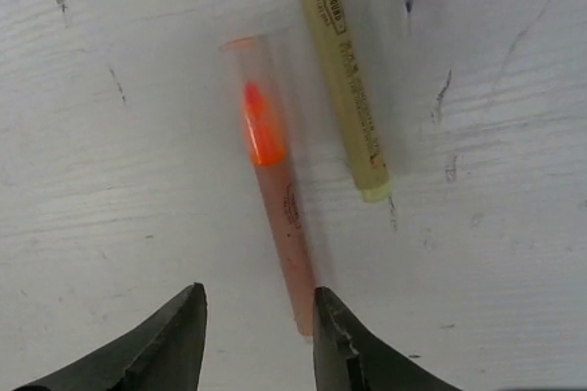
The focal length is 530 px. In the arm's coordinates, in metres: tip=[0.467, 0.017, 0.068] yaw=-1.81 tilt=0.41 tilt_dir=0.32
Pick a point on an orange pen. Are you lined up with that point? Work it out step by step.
Orange pen: at (257, 86)
Spot straight below the gripper: (290, 224)
Offset right in the picture ~ -0.013 m
Offset up in the picture ~ 0.046 m
Picture right, in the arm's axes = (cos(yaw), sin(yaw)) = (cos(-1.81), sin(-1.81)) = (-0.237, -0.972)
Picture up, in the arm's axes = (-sin(yaw), cos(yaw)) = (0.972, -0.237)
Move = offset right * picture right + offset up * picture up = -0.013 * (-0.237, -0.972) + 0.046 * (0.972, -0.237) = (0.048, 0.002) m
Goal = tip + move = (0.467, 0.017) + (0.048, 0.002) = (0.515, 0.019) m
Length of the move = sqrt(0.048**2 + 0.002**2) = 0.048 m
Lined up (within 0.02 m)? 0.048 >= 0.02, so no
